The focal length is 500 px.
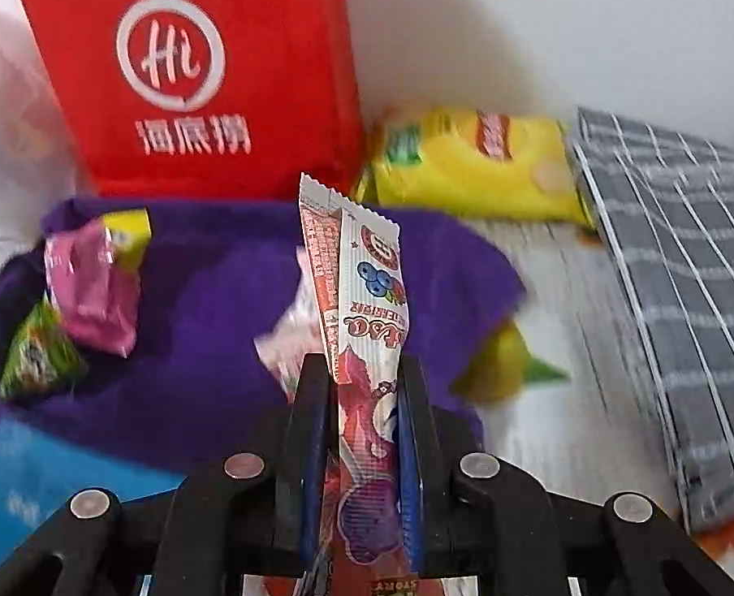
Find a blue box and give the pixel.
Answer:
(28, 484)

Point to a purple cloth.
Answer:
(205, 324)

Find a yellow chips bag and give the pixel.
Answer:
[472,159]

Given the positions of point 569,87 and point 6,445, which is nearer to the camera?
point 6,445

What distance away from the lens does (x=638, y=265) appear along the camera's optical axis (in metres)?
0.272

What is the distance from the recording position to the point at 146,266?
363mm

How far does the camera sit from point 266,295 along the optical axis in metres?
0.337

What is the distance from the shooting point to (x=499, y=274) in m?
0.309

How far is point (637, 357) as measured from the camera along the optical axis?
0.929 feet

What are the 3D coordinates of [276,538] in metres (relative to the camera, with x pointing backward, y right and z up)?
(-0.070, -0.014, -0.037)

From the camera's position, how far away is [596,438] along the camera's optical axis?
0.822 feet

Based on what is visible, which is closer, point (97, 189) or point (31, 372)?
point (31, 372)

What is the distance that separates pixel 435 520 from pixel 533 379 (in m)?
0.224

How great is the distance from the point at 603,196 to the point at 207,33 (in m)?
0.280

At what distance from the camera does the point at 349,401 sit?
0.108 m

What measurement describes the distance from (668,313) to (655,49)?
28.5 centimetres

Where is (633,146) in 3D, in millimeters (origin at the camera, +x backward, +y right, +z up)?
(-378, 234, 126)

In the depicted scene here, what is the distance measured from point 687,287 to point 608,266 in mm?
68

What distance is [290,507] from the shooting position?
75 mm

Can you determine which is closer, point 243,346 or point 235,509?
point 235,509
